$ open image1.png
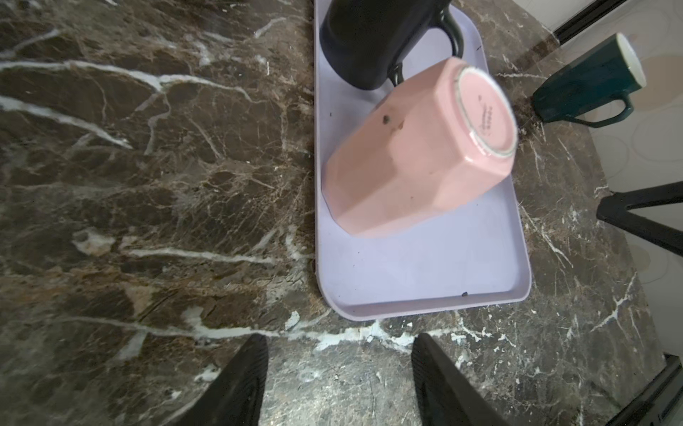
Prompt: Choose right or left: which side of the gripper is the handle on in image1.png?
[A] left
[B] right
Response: [B] right

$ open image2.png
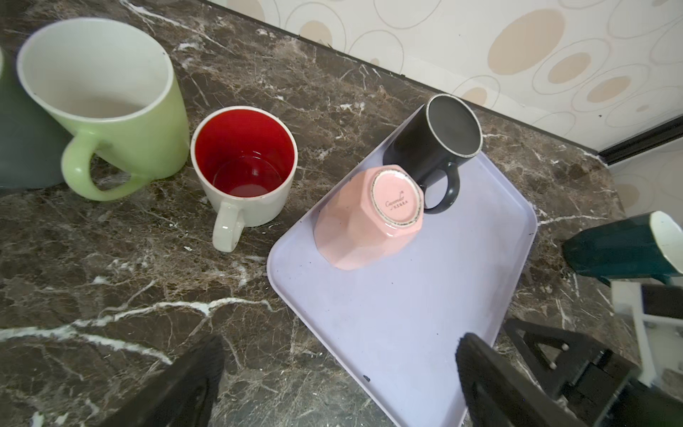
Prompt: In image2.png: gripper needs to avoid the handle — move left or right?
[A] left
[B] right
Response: [B] right

